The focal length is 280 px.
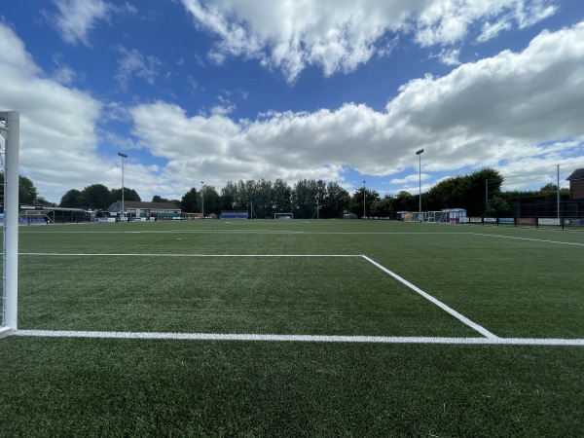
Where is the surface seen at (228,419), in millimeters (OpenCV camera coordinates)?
(-430, 1354, 1880)

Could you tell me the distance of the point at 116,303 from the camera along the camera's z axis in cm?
428

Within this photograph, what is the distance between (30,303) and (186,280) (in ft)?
7.66

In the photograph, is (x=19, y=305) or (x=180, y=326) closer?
(x=180, y=326)

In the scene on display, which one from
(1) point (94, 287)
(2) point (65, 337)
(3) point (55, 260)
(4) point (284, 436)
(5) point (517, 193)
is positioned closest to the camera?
(4) point (284, 436)

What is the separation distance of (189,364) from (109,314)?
1973 mm

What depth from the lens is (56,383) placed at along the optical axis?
7.40 ft

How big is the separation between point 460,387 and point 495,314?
221cm

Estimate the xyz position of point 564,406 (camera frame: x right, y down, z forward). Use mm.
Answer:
(1964, 1352, 2014)

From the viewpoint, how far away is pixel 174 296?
4664 millimetres

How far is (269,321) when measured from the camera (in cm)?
358

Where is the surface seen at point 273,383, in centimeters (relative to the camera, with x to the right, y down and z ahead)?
(-15, 134, 227)

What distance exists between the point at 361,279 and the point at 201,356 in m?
3.98

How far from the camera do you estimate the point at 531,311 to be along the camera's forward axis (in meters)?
3.95

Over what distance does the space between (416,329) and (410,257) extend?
6183mm

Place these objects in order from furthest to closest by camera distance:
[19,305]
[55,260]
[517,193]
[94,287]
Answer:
[517,193]
[55,260]
[94,287]
[19,305]

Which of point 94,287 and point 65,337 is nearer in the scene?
point 65,337

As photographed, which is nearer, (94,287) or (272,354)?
(272,354)

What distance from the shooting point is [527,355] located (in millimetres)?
2717

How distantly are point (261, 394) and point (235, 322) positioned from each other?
4.94 ft

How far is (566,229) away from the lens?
966 inches

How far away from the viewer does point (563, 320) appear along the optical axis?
360 centimetres

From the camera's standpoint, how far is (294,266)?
7395 mm
